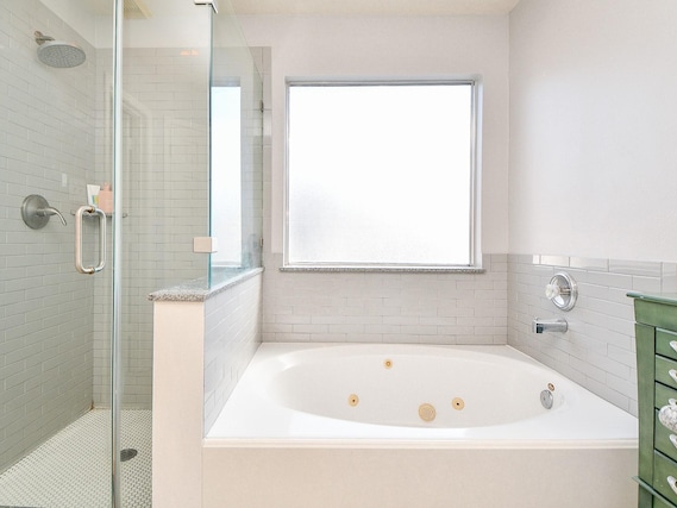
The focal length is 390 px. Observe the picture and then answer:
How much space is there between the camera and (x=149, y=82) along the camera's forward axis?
186cm

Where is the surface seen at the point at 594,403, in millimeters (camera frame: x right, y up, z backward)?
(1026, -603, -1606)

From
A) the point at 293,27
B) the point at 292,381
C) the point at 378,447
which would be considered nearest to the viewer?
the point at 378,447

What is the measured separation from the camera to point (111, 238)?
4.87ft

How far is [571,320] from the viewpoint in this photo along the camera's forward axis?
188 cm

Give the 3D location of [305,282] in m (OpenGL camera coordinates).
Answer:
(-0.22, -0.18, -2.46)

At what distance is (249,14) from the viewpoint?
7.93 feet

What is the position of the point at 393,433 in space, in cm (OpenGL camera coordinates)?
(18, -60, -130)

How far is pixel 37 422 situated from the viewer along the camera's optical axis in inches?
53.6

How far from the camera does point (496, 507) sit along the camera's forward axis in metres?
1.27

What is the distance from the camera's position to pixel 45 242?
1.37 m

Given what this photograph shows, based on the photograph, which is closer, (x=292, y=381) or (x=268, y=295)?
(x=292, y=381)

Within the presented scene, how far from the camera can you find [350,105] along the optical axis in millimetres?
2553

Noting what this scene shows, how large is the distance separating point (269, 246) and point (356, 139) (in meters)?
0.90

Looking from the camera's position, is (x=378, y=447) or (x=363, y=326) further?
(x=363, y=326)

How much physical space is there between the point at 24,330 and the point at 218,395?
2.42 feet

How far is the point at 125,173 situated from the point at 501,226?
7.01 feet

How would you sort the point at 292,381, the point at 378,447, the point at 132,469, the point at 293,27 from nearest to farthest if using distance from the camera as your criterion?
the point at 378,447 → the point at 132,469 → the point at 292,381 → the point at 293,27

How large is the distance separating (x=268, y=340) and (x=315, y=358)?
41 cm

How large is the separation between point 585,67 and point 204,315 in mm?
1928

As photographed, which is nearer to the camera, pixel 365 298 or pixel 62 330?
pixel 62 330

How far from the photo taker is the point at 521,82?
2.32 meters

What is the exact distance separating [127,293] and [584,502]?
1.86 metres
